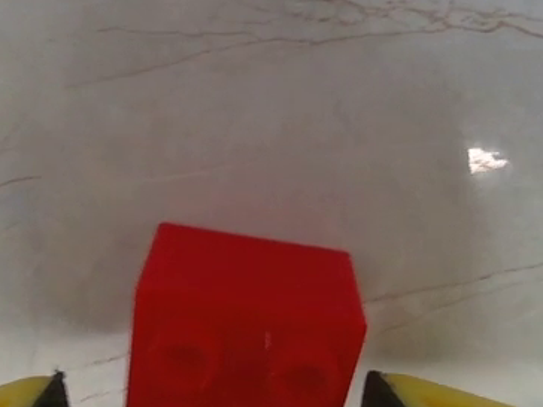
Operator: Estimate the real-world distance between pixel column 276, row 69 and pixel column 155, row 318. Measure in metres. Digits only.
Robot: 0.039
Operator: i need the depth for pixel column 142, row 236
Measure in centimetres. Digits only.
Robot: 9.5
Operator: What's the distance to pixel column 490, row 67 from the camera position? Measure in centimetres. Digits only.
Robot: 8.4
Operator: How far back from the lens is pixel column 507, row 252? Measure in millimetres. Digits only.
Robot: 96
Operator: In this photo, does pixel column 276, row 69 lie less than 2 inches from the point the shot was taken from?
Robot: no
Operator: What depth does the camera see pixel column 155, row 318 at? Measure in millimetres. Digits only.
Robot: 78
